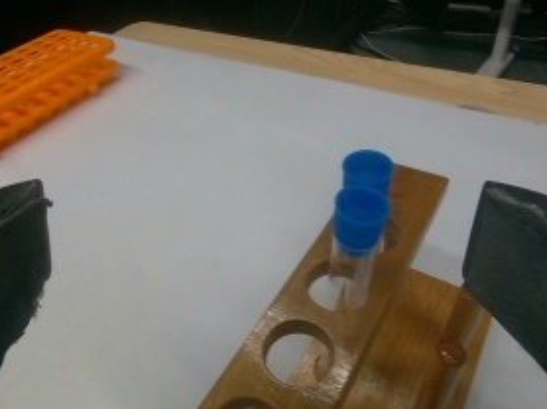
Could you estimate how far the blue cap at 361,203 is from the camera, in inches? Close to 5.2 in.
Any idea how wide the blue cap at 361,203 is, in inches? Around 0.6 in, I'd say.
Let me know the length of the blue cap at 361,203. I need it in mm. 21 mm, roughly.
